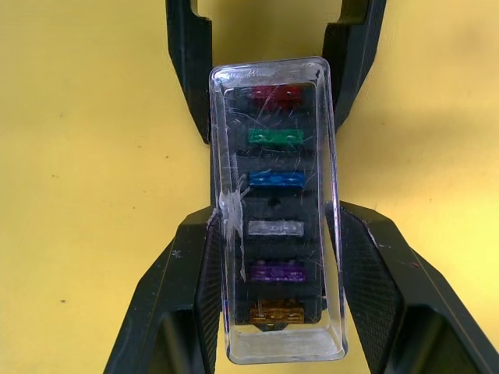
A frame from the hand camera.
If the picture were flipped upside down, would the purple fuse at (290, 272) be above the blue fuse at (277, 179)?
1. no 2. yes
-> 2.
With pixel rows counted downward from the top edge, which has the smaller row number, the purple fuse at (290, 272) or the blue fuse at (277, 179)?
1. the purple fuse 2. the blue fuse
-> 2.
